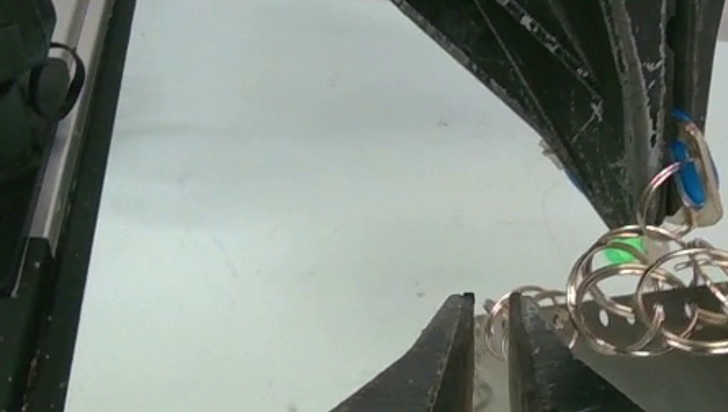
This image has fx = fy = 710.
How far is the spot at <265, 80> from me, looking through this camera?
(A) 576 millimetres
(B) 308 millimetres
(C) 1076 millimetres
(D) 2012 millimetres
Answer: A
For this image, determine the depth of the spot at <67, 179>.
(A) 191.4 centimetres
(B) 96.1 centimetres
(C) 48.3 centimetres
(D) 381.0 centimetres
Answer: C
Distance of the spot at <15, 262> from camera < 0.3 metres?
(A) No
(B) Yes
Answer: A
